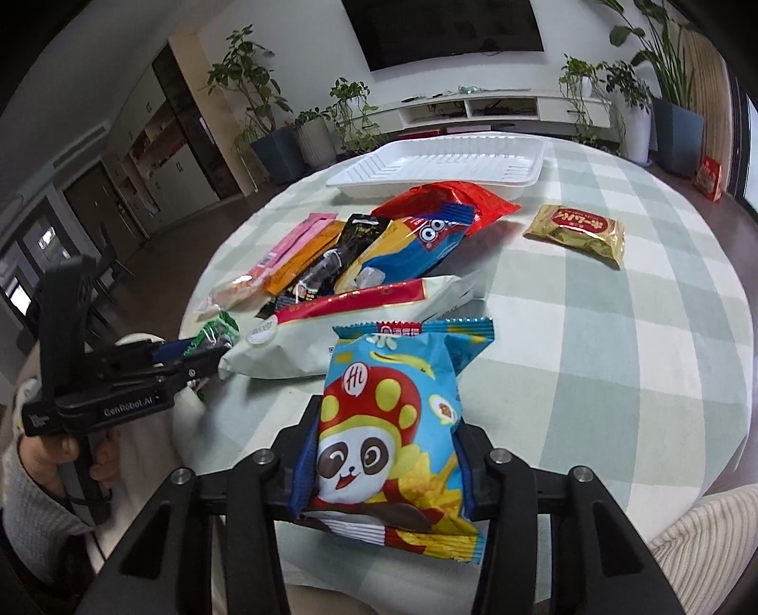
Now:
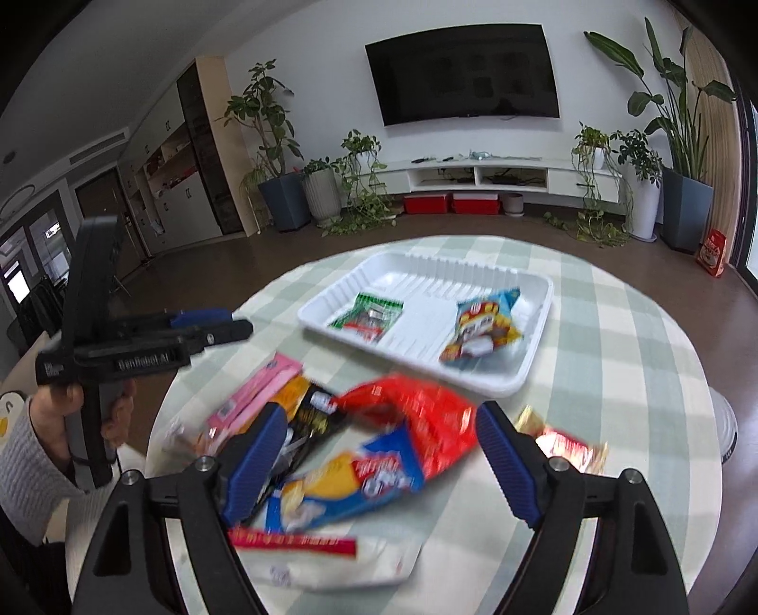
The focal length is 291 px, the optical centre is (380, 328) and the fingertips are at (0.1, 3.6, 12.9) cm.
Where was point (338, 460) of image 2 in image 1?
[392, 227]
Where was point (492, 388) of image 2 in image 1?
[510, 184]
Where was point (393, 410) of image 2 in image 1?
[433, 196]
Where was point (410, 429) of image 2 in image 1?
[451, 201]
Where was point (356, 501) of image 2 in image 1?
[415, 247]
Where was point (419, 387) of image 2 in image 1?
[451, 182]
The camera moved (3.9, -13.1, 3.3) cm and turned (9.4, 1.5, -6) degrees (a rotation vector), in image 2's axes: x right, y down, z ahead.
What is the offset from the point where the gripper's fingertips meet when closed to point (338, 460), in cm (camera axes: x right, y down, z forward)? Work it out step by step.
Same point in image 1: (392, 227)
Lens distortion: too large to triangulate
Depth ≈ 18.6 cm
Right of the camera ≈ -2.9 cm
Down from the camera ≈ 9.2 cm
Offset = (right, down, depth) − fingertips = (-2.9, 9.2, 18.6) − (0.1, 3.6, 12.9) = (-3.0, 5.6, 5.7) cm
Would closing now pinch that exact spot? no
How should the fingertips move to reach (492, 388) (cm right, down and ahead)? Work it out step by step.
Same point in image 1: (510, 184)
Lens distortion: too large to triangulate
Depth ≈ 21.8 cm
Right of the camera ≈ 9.1 cm
Down from the camera ≈ 4.8 cm
Offset = (right, down, depth) − fingertips = (9.1, 4.8, 21.8) − (0.1, 3.6, 12.9) = (9.0, 1.2, 8.9) cm
Would closing now pinch that exact spot? no
